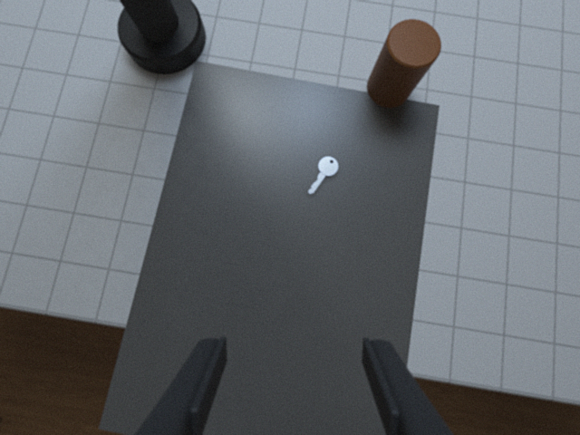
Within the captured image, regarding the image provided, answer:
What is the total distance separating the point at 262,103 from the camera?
324 mm

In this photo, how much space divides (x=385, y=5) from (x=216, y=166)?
27.3cm

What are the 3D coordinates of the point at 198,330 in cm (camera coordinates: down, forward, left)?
(11.0, 28.8, 8.9)

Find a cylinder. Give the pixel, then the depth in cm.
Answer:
(403,62), 25.7 cm

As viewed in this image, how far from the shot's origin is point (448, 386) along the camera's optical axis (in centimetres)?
116.7

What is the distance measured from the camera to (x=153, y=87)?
32.7 cm

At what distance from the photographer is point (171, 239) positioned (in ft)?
0.99

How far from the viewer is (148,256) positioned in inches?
11.73

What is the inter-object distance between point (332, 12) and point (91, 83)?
0.28m

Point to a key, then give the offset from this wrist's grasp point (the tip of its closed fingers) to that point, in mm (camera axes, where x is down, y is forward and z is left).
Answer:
(324, 171), offset (-86, 223, -35)

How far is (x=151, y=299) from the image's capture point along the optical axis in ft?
0.96

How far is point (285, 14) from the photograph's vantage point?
343mm

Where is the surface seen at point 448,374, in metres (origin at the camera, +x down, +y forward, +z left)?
(0.152, 0.286, -0.153)

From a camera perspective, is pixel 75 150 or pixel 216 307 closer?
pixel 216 307

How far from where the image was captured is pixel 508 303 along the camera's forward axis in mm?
297

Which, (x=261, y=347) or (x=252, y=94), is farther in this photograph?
(x=252, y=94)

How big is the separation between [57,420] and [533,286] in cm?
157.5

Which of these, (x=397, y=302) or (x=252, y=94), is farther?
(x=252, y=94)

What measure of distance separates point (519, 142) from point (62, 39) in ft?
1.71
